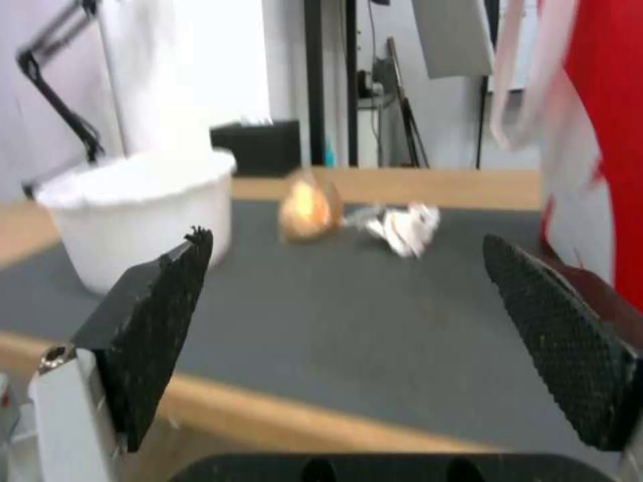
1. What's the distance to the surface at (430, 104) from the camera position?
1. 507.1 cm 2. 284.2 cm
2.
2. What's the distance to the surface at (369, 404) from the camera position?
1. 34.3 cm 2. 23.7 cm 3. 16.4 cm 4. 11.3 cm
2.
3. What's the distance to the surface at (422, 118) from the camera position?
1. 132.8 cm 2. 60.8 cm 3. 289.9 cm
3.
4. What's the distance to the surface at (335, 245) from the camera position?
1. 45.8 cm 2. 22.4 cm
1.
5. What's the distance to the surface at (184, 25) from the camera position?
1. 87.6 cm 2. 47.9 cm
1.
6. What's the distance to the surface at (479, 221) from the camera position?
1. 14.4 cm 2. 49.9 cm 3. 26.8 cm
2.
